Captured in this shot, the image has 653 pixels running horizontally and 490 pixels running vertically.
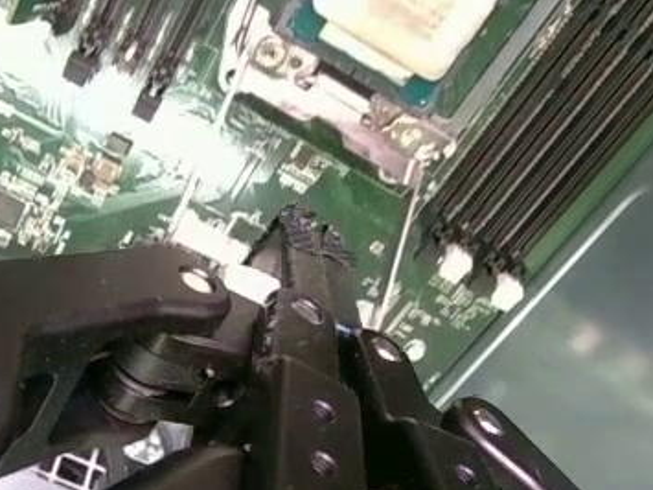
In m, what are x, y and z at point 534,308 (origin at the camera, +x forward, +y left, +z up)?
(0.249, -0.068, -0.021)

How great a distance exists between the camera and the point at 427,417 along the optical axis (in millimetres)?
116

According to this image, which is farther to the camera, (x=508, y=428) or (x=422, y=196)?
(x=422, y=196)

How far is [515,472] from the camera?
0.11 m

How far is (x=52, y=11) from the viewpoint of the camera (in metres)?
0.19

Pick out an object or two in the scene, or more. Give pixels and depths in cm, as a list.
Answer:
- case wall (620,345): 20.6 cm

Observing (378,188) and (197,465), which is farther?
(378,188)

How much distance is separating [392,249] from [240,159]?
59mm

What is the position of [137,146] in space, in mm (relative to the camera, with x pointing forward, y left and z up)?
(222, 58, 30)

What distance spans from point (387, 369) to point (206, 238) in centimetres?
12.5

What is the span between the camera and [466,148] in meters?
0.23

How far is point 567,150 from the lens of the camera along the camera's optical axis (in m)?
0.23

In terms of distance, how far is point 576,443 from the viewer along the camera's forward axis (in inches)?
7.94

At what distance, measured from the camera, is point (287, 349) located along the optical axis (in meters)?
0.11

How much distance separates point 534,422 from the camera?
0.22 m

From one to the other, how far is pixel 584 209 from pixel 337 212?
0.08 meters

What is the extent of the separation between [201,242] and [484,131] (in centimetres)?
9.4

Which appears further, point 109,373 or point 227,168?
point 227,168
